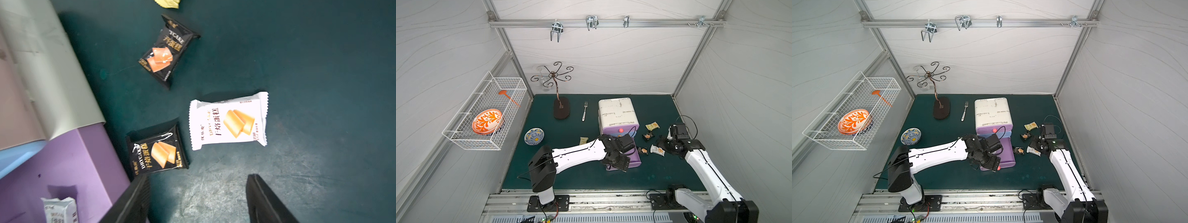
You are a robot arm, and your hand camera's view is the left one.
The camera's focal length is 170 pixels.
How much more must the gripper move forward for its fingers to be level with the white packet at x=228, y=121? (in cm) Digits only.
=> 9.6
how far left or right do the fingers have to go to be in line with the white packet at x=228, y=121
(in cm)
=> right 3.8
